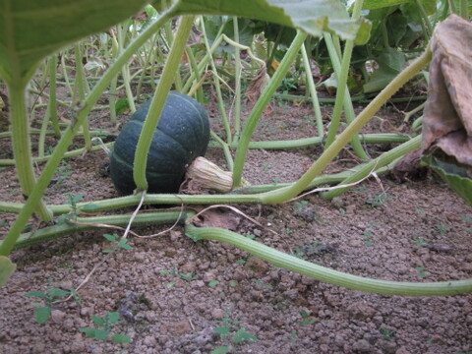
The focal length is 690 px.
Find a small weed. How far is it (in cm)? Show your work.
Position in the image: (49, 301)
Edge pixels: (34, 310), (73, 288)
Apparent size = sqrt((73 - 34)^2 + (310 - 288)^2) = 45 px
Real size ≈ 5.0 cm
Depth = focal length * real size / apparent size = 690 * 5.0 / 45 = 76.7 cm
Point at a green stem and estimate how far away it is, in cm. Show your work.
Position in the image: (96, 224)
Edge pixels: (0, 242), (193, 212)
Apparent size = sqrt((193 - 0)^2 + (242 - 212)^2) = 195 px
Real size ≈ 25.4 cm
Depth = focal length * real size / apparent size = 690 * 25.4 / 195 = 89.9 cm
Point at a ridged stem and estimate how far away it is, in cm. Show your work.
Position in the image: (160, 102)
Edge pixels: (137, 187), (188, 16)
Apparent size = sqrt((188 - 137)^2 + (187 - 16)^2) = 178 px
Real size ≈ 20.5 cm
Depth = focal length * real size / apparent size = 690 * 20.5 / 178 = 79.5 cm
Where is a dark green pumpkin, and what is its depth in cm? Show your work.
Position in the image: (164, 145)
Edge pixels: (116, 188), (203, 107)
Apparent size = sqrt((203 - 116)^2 + (188 - 107)^2) = 119 px
Real size ≈ 17.8 cm
Depth = focal length * real size / apparent size = 690 * 17.8 / 119 = 103.2 cm
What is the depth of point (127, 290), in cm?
84.0
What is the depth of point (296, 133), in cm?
137.4
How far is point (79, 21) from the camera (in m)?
0.53
